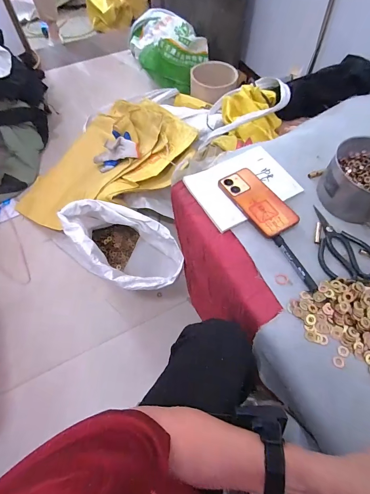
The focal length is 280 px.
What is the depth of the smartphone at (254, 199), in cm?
56.2
